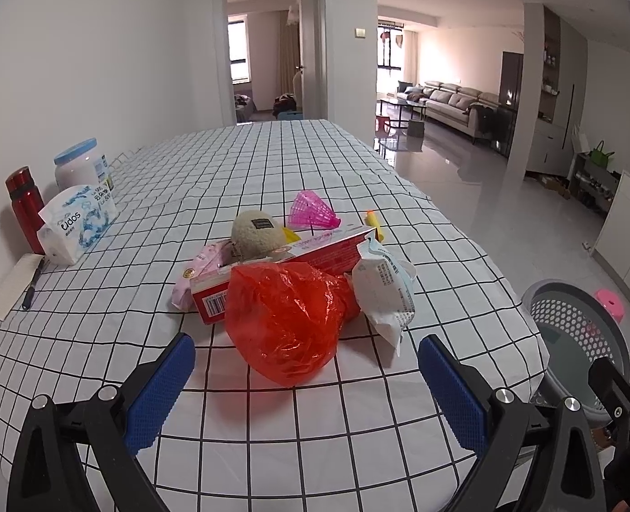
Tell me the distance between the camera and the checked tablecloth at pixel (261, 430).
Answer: 0.188 metres.
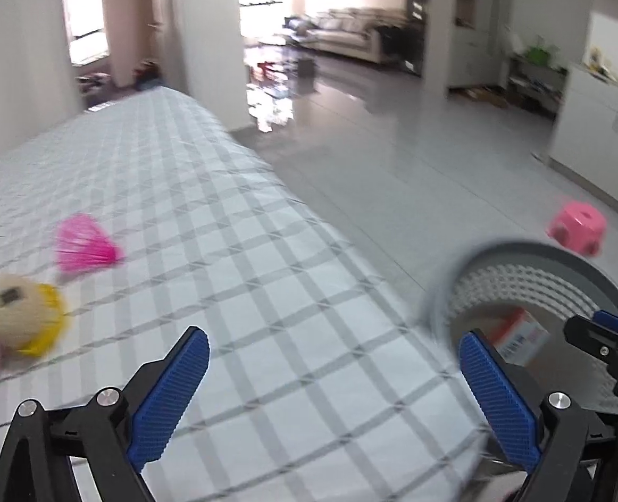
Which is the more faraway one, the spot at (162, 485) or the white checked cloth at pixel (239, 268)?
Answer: The white checked cloth at pixel (239, 268).
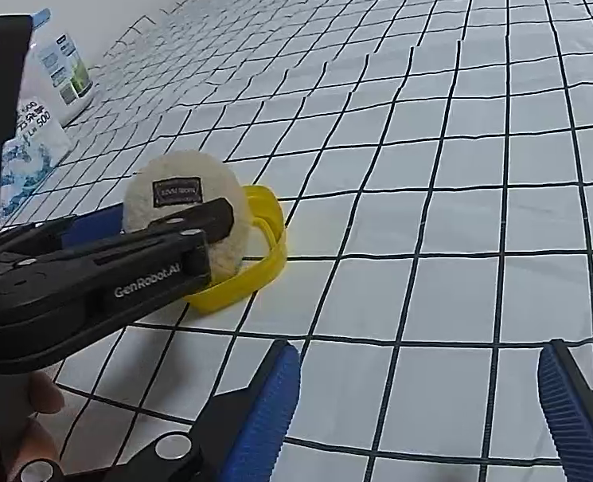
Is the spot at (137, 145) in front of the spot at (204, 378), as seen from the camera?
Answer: No.
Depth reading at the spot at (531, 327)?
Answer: 0.170 metres.
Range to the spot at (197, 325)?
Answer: 0.244 metres.
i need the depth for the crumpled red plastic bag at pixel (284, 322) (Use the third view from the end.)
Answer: 0.178 metres.
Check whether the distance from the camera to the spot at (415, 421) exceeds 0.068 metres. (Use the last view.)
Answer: Yes.
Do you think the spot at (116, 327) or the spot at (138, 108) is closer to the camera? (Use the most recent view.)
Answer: The spot at (116, 327).
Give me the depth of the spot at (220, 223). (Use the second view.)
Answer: 0.330 metres.
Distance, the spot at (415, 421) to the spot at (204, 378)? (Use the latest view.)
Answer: 0.100 metres.
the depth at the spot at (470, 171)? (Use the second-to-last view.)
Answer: 1.863 metres.
